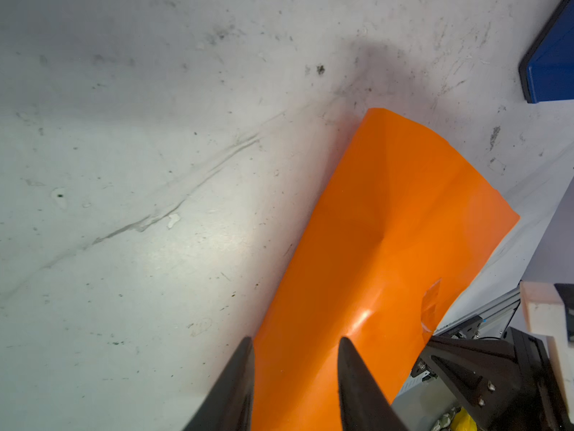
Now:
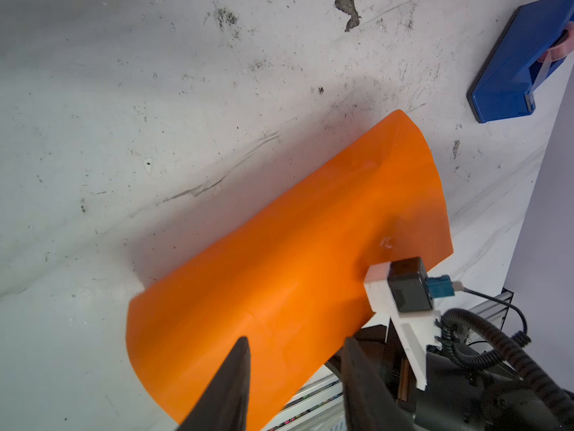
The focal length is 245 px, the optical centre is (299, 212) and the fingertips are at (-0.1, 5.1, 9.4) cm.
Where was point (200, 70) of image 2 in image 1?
[124, 47]
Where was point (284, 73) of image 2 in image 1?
[264, 46]
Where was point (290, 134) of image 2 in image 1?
[276, 136]
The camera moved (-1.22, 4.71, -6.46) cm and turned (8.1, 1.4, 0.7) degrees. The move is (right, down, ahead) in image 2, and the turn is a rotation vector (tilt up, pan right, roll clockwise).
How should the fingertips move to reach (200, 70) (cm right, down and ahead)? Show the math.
Same point in image 1: (124, 47)
Lens distortion: small
Corrected for the turn = (124, 47) rotated by (-8.1, -1.4, -0.7) degrees = (127, 93)
Disparity in x = 127 − 200 = -73 px
Pixels from centre = 127 − 299 = -172 px
Depth = (focal length × move right − pixels from centre × move ahead) ÷ disparity = (245 × (-1.22) − (-172) × (-6.46)) ÷ (-73) = (-298.9 − 1111.12) ÷ (-73) = -1410.02 ÷ (-73) = 19.3 cm
Right of the camera ≈ -7.8 cm
Down from the camera ≈ -10.5 cm
From the fingertips = (right, down, depth) − fingertips = (-7.8, -10.5, 19.3) − (-0.1, 5.1, 9.4) = (-7.7, -15.6, 9.9) cm
Would closing now pinch that exact spot? no
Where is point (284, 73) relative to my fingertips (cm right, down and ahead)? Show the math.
Same point in image 1: (264, 46)
Lens distortion: small
Corrected for the turn = (264, 46) rotated by (-8.1, -1.4, -0.7) degrees = (259, 92)
Disparity in x = 259 − 284 = -25 px
Pixels from centre = 259 − 299 = -40 px
Depth = (focal length × move right − pixels from centre × move ahead) ÷ disparity = (245 × (-1.22) − (-40) × (-6.46)) ÷ (-25) = (-298.9 − 258.4) ÷ (-25) = -557.3 ÷ (-25) = 22.3 cm
Right of the camera ≈ -1.4 cm
Down from the camera ≈ -11.9 cm
From the fingertips = (right, down, depth) − fingertips = (-1.4, -11.9, 22.3) − (-0.1, 5.1, 9.4) = (-1.3, -17.0, 12.9) cm
Would closing now pinch that exact spot? no
